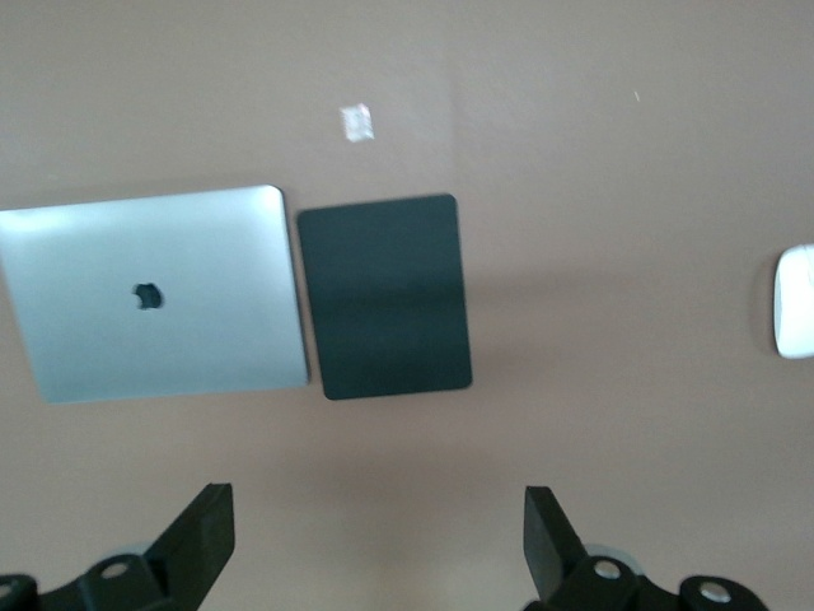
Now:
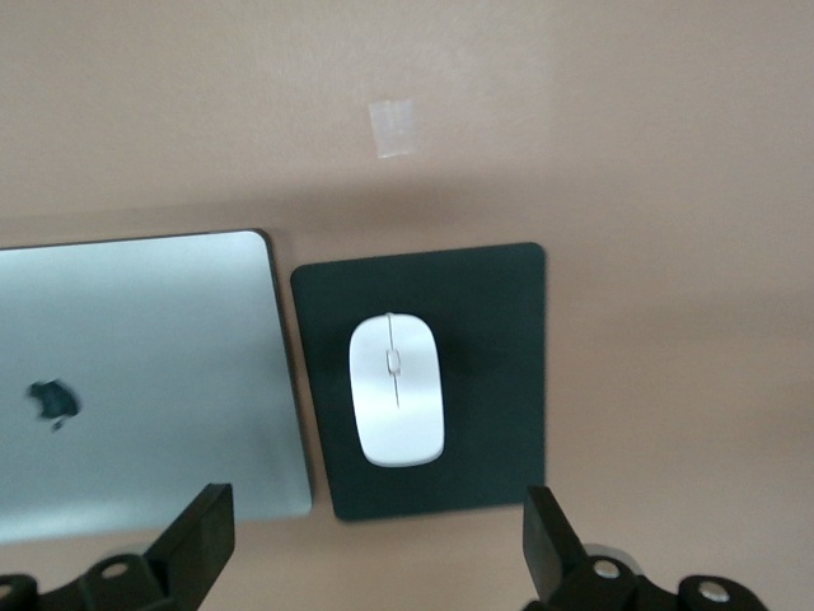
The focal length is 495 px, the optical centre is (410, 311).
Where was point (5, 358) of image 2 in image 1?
[124, 269]
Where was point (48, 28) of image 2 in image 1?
[166, 74]
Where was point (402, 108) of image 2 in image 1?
[361, 111]
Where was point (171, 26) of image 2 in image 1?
[229, 69]
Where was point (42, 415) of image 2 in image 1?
[141, 307]
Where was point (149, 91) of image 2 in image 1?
[216, 105]
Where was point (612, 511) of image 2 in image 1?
[526, 399]
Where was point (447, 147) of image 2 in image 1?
[389, 133]
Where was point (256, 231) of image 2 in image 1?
[274, 186]
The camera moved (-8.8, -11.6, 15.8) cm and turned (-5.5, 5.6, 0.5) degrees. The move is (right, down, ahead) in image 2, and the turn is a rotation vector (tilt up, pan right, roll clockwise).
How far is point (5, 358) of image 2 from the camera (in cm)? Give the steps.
Same point in image 1: (124, 269)
Lens distortion: small
Without the rotation = (124, 269) rotated by (5.5, -5.6, -0.5) degrees = (50, 219)
Shift in y = 219 - 358 = -139 px
Pixels from centre = 219 - 311 = -92 px
Depth = (focal length * move down - pixels from centre * move ahead) / shift = (495 * (-11.6) - (-92) * 15.8) / (-139) = (-5742 - (-1453.6)) / (-139) = -4288.4 / (-139) = 30.9 cm
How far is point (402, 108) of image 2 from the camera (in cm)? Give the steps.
Same point in image 1: (361, 111)
Lens distortion: small
Without the rotation = (361, 111) rotated by (5.5, -5.6, -0.5) degrees = (306, 50)
Shift in x = 306 - 402 = -96 px
Pixels from centre = 306 - 410 = -104 px
Depth = (focal length * move right - pixels from centre * move ahead) / shift = (495 * (-8.8) - (-104) * 15.8) / (-96) = (-4356 - (-1643.2)) / (-96) = -2712.8 / (-96) = 28.3 cm
